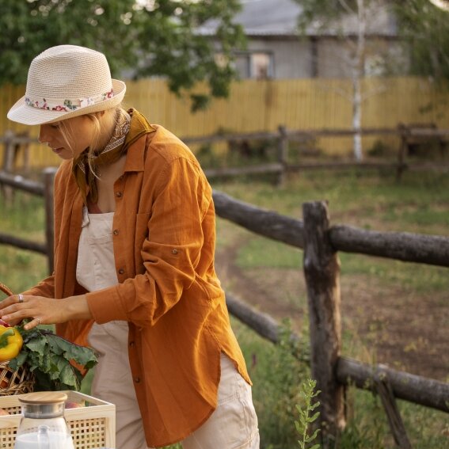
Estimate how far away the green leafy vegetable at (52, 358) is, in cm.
273.4
